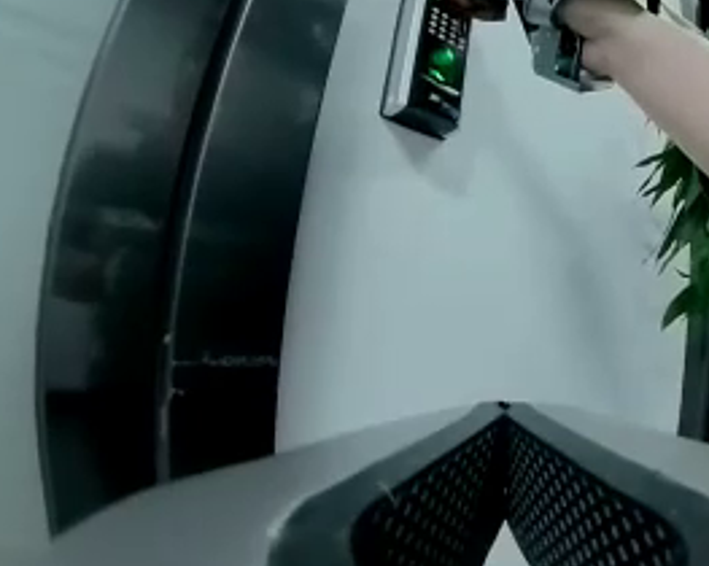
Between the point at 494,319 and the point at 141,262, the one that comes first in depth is the point at 141,262.
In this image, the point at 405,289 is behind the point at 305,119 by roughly ten centimetres.
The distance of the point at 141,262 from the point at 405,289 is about twenty-four centimetres.
